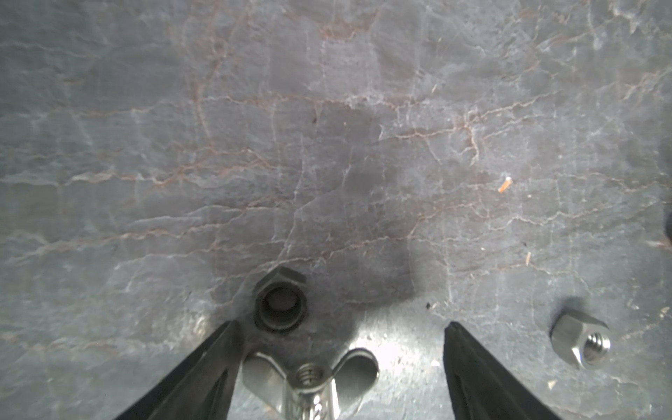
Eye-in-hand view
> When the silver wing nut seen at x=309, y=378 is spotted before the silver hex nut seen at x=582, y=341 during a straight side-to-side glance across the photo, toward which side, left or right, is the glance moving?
Right
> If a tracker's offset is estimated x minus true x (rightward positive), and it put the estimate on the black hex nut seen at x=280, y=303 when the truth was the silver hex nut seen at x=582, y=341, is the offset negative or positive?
Negative
